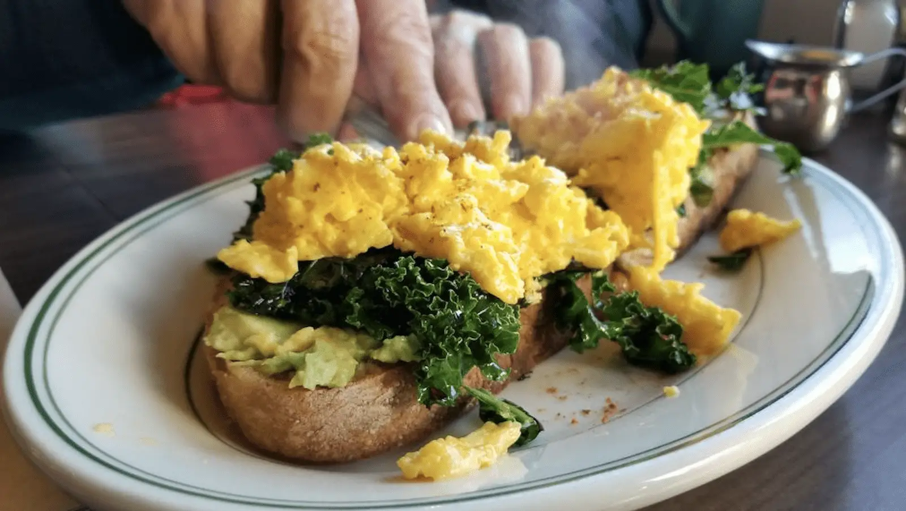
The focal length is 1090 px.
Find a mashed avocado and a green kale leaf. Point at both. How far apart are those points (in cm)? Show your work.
Mashed avocado: pixel (302, 347), depth ~ 26.4 cm
Green kale leaf: pixel (398, 311), depth ~ 27.1 cm
Gap in the image plane ~ 2.4 cm
Depth gap = 27.1 - 26.4 = 0.7 cm
Total distance = sqrt(gap in the image plane**2 + depth gap**2) = sqrt(2.4**2 + 0.7**2) = 2.5 cm
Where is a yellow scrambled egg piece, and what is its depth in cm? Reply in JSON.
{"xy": [432, 211], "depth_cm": 27.5}
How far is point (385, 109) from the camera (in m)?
0.37
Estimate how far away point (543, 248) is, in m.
0.28
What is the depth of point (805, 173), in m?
0.39
